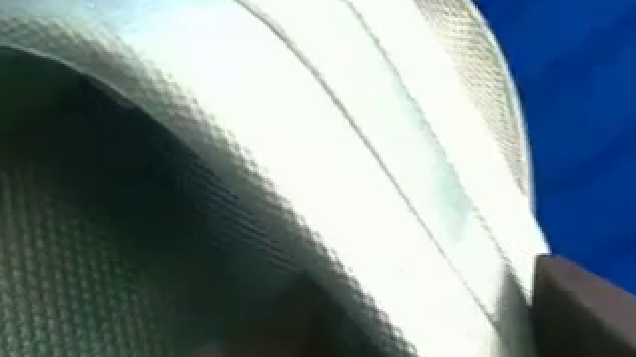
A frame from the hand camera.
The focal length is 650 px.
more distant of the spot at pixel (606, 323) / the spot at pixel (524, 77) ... the spot at pixel (524, 77)
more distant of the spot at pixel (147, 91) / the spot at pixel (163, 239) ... the spot at pixel (163, 239)
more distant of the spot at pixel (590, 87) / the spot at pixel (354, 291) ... the spot at pixel (590, 87)
